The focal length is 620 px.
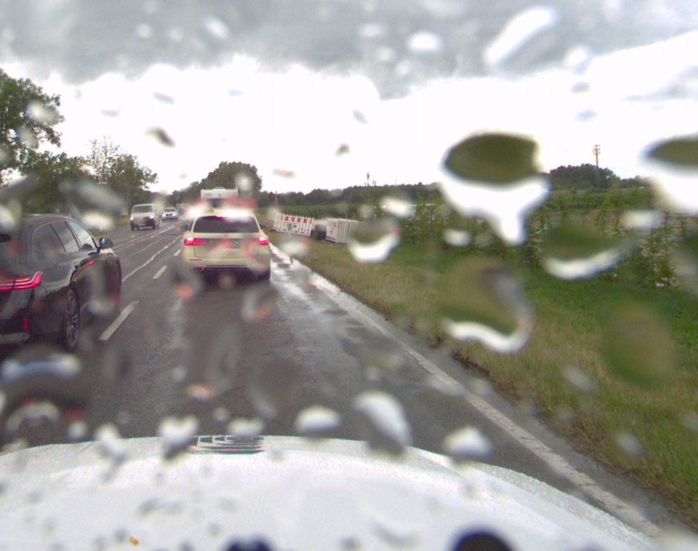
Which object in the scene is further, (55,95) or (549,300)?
(55,95)

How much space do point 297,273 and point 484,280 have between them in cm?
421

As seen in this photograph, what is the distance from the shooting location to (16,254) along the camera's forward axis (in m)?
4.71

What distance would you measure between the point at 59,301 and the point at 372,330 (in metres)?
4.00

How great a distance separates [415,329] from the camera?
25.6 feet

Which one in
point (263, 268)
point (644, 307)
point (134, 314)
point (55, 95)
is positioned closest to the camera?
point (134, 314)

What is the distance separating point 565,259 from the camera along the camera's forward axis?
14595 mm

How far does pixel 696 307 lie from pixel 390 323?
4.76m

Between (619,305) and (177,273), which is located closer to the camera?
(619,305)

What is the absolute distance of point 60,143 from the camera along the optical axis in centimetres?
4009

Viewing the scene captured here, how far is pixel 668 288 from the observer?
38.4ft

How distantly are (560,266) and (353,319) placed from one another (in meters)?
7.58

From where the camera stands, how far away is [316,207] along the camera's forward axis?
2772 inches

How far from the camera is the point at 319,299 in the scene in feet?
33.1

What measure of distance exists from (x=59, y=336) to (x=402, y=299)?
5117 millimetres

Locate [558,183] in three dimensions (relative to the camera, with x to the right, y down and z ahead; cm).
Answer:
(426, -201, 1450)

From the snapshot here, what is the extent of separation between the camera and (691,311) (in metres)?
10.3

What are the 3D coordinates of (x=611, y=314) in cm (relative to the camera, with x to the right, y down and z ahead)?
(377, 51, 1067)

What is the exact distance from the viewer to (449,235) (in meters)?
20.6

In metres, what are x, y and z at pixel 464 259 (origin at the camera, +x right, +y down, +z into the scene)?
(2.94, -0.50, 18.34)

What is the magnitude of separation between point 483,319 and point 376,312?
160cm

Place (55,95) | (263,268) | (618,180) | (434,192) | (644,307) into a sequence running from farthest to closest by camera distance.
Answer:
1. (55,95)
2. (434,192)
3. (618,180)
4. (263,268)
5. (644,307)

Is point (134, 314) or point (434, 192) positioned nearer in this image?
point (134, 314)
